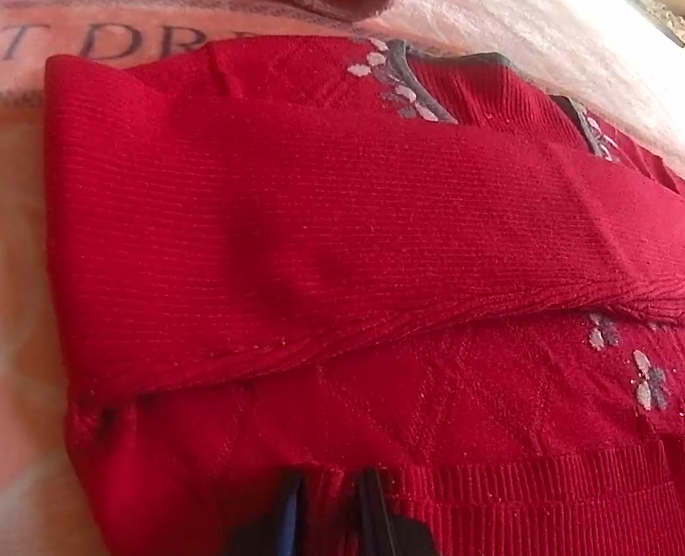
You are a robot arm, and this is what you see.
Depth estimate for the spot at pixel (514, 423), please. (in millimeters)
Approximately 145 millimeters
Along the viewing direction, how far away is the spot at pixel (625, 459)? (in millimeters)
Approximately 150 millimeters
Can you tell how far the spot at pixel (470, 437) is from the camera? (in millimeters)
Approximately 138 millimeters
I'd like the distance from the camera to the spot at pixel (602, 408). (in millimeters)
Approximately 162 millimeters
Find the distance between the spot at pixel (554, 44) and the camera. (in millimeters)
Approximately 432 millimeters
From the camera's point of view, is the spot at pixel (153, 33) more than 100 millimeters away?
Yes
